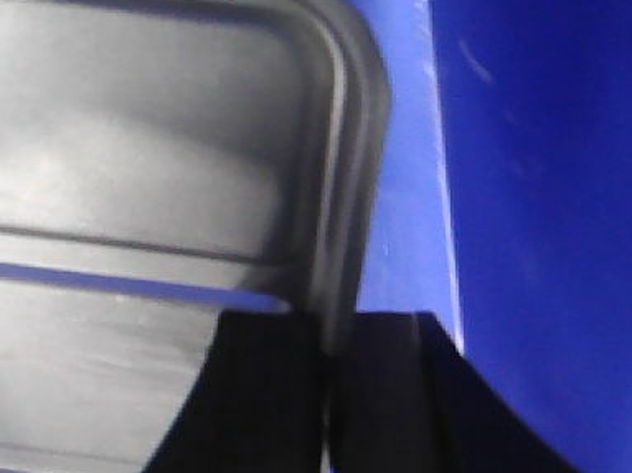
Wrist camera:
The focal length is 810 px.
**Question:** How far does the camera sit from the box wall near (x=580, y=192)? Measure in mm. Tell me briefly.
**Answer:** 242 mm from the camera.

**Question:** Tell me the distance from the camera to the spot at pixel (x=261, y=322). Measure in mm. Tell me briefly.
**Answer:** Somewhere near 108 mm.

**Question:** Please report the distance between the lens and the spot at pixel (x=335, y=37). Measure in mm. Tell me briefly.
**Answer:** 102 mm, roughly.

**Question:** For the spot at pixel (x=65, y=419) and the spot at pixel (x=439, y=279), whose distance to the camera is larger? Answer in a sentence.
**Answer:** The spot at pixel (x=439, y=279) lies farther out.

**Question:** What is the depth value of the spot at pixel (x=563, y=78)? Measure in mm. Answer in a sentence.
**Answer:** The depth is 247 mm.

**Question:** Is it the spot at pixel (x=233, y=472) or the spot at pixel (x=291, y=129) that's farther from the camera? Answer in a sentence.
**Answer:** The spot at pixel (x=291, y=129), it's more distant.

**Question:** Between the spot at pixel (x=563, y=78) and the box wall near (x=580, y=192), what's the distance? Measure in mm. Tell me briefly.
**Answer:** About 35 mm, straight-line.

